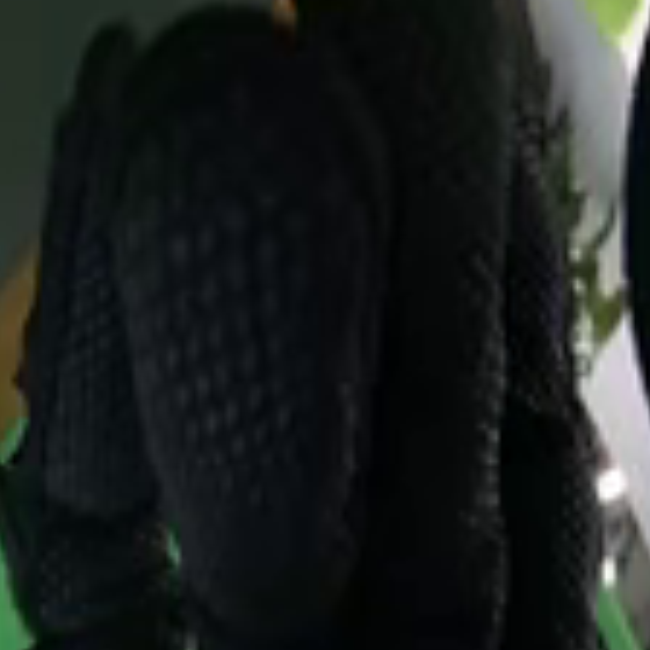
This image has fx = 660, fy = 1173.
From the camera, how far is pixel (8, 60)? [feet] 0.8
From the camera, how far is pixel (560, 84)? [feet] 9.5
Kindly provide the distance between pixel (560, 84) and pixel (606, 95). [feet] 0.7
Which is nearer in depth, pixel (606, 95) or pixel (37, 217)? pixel (37, 217)
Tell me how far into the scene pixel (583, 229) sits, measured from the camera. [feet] 9.7
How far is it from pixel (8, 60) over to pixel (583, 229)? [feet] 9.8
